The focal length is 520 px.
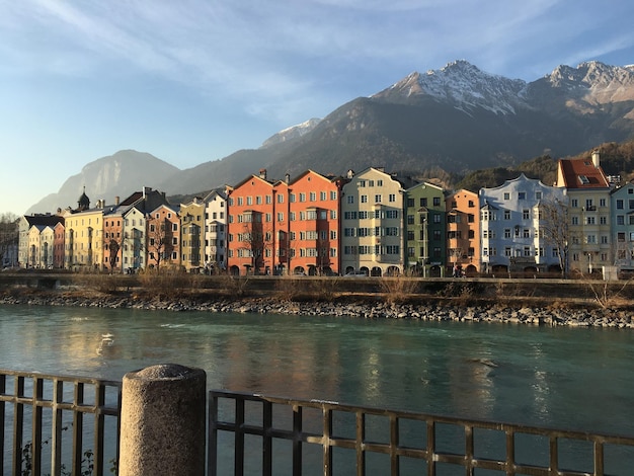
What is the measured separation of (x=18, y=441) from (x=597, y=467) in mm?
6300

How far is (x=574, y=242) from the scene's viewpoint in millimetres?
64750

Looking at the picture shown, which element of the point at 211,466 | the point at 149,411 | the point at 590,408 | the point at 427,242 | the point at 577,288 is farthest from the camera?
the point at 427,242

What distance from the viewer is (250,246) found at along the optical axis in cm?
7800

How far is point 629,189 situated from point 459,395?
58.6m

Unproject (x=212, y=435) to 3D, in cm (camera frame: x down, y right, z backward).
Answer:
(199, -105, -522)

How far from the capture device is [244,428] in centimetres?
495

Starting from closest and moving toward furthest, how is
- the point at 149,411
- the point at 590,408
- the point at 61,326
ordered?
the point at 149,411 < the point at 590,408 < the point at 61,326

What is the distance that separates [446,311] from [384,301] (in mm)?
6979

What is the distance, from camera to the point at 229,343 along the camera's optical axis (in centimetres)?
2950

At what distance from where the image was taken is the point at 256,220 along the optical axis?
7906 centimetres

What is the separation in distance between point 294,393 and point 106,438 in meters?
6.31

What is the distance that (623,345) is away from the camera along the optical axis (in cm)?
2938

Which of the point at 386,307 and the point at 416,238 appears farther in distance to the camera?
the point at 416,238

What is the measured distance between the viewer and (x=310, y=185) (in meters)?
75.4

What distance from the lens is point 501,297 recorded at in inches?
1882

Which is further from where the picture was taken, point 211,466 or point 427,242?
point 427,242

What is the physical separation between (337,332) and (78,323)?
20.0 metres

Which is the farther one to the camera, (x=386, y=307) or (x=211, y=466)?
(x=386, y=307)

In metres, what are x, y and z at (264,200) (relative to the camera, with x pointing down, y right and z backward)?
(-5.78, -7.94, -79.19)

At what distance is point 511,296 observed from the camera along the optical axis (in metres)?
47.8

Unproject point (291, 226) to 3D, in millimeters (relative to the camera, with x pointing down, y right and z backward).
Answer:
(-1702, -3774, -76062)

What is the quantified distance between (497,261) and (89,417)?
198 feet
